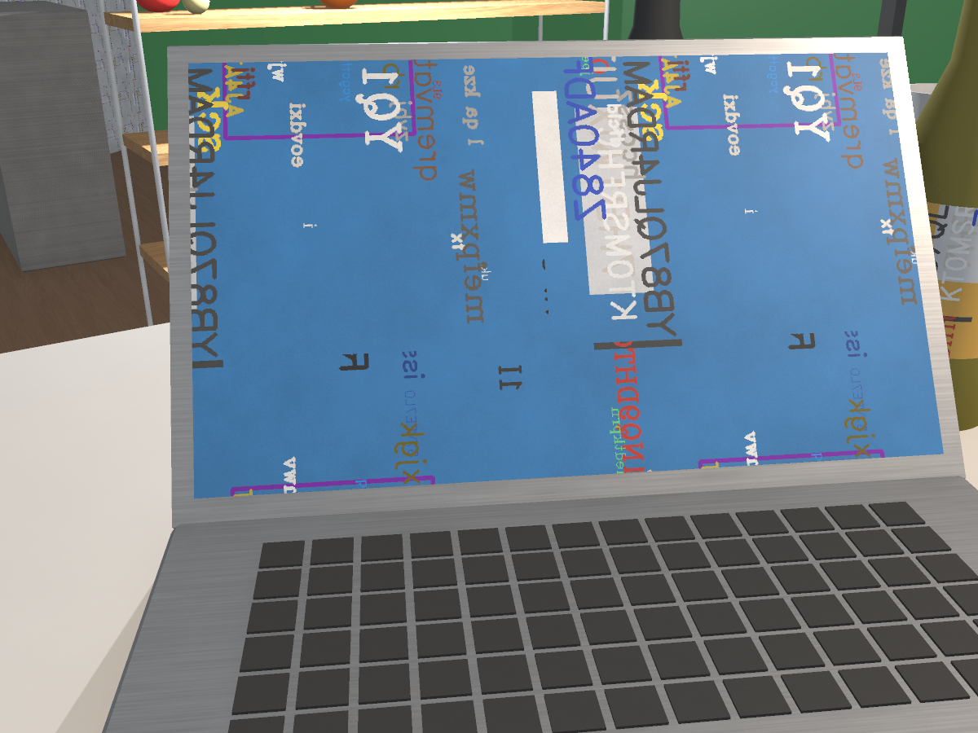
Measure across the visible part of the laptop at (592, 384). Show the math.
Physical size ≈ 34.0 cm
Edges: (170, 384), (952, 384)
Apparent size = 952 − 170 = 782 px
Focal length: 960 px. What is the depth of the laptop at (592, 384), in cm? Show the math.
Distance = focal length × physical size / apparent size = 960 × 34.0 / 782 = 41.7 cm
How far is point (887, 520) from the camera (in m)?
0.39
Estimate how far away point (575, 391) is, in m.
0.41
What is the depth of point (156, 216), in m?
3.43
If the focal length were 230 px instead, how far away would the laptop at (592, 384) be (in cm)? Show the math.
Distance = focal length × physical size / apparent size = 230 × 34.0 / 782 = 10.0 cm
